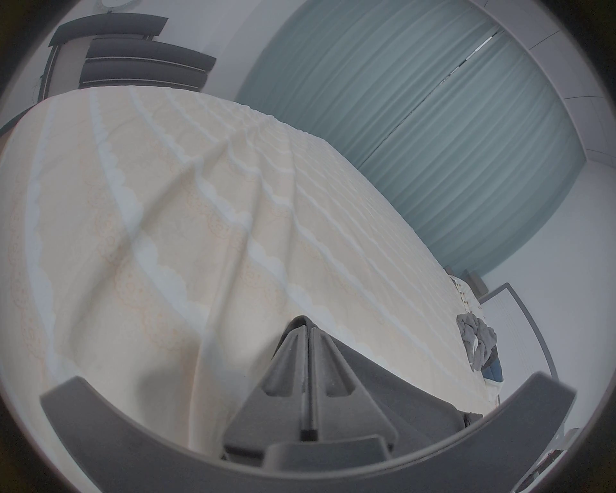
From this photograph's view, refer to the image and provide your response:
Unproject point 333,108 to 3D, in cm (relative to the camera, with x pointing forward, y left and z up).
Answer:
(119.3, -24.0, 122.2)

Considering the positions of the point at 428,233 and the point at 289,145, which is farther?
the point at 428,233

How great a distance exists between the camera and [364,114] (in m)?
1.127

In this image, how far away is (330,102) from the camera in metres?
1.177

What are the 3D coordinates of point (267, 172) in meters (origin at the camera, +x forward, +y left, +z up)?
(0.224, 0.056, 0.106)

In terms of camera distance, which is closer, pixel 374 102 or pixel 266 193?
pixel 266 193

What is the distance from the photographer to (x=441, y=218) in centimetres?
121.8

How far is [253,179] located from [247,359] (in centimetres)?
18.1

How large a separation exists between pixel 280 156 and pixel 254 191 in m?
0.169

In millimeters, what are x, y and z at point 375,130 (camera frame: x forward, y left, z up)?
(1157, -580, 974)

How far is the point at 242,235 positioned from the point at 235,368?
9.5 cm

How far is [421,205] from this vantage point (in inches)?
49.56

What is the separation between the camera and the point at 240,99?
1.449 m

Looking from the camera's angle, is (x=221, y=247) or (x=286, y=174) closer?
(x=221, y=247)

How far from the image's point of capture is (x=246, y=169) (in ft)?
0.640

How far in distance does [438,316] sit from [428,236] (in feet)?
4.251

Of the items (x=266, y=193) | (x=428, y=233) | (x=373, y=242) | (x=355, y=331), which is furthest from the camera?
(x=428, y=233)

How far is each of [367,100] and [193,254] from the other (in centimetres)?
166.6

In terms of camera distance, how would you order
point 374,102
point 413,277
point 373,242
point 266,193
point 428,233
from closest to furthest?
point 266,193
point 373,242
point 413,277
point 374,102
point 428,233

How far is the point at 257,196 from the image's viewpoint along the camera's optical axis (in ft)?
0.563

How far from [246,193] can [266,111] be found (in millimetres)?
1889

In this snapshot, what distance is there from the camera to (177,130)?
0.162m

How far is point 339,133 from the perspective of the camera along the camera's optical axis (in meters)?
1.277
